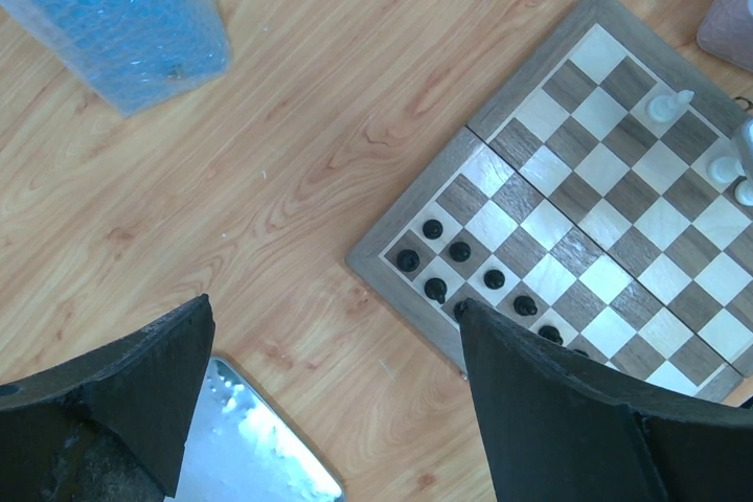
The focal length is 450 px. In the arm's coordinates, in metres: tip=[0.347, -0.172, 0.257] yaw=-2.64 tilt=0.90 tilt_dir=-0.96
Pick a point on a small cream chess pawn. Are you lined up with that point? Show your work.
Small cream chess pawn: at (666, 105)
Going straight down, the gripper lands at: (372, 277)
Error right in the picture ≈ 0.214 m
Error up in the picture ≈ 0.128 m
Picture right, in the arm's axes = (cos(yaw), sin(yaw)) = (cos(-2.64), sin(-2.64)) = (-0.877, -0.481)
Picture up, in the arm's axes = (-sin(yaw), cos(yaw)) = (0.481, -0.877)
Move = error right · picture right + error up · picture up = 0.214 · (-0.877, -0.481) + 0.128 · (0.481, -0.877) = (-0.126, -0.215) m
Target = tip + move = (0.347, -0.172) + (-0.126, -0.215) = (0.221, -0.387) m
Length of the move = √((-0.126)² + (-0.215)²) = 0.249 m
Lined up (within 0.02 m)? 0.249 ≥ 0.02, so no
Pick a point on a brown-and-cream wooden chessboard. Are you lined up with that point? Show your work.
Brown-and-cream wooden chessboard: at (592, 225)
Going straight down, the gripper lands at: (372, 277)
Error right in the picture ≈ 0.169 m
Error up in the picture ≈ 0.042 m
Picture right, in the arm's axes = (cos(yaw), sin(yaw)) = (cos(-2.64), sin(-2.64)) = (-0.877, -0.481)
Picture up, in the arm's axes = (-sin(yaw), cos(yaw)) = (0.481, -0.877)
Move = error right · picture right + error up · picture up = 0.169 · (-0.877, -0.481) + 0.042 · (0.481, -0.877) = (-0.128, -0.118) m
Target = tip + move = (0.347, -0.172) + (-0.128, -0.118) = (0.219, -0.290) m
Length of the move = √((-0.128)² + (-0.118)²) = 0.174 m
Lined up (within 0.02 m)? 0.174 ≥ 0.02, so no
